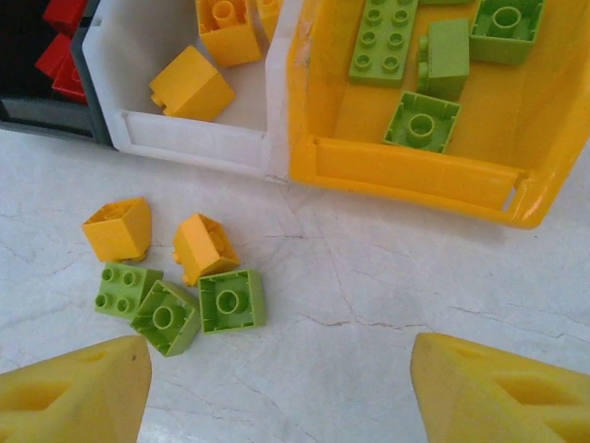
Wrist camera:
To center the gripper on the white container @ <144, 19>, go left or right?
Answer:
left
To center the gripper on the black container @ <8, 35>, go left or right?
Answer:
left
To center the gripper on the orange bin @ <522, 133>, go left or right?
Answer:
right
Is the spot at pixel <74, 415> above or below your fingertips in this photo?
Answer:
below
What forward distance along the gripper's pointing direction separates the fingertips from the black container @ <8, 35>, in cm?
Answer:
around 23.8 cm
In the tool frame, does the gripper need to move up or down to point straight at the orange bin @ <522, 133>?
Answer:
up
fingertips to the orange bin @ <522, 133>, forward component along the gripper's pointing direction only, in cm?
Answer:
around 12.3 cm
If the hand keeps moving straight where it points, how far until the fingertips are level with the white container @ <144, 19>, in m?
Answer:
around 0.193 m
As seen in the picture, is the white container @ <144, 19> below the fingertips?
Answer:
no
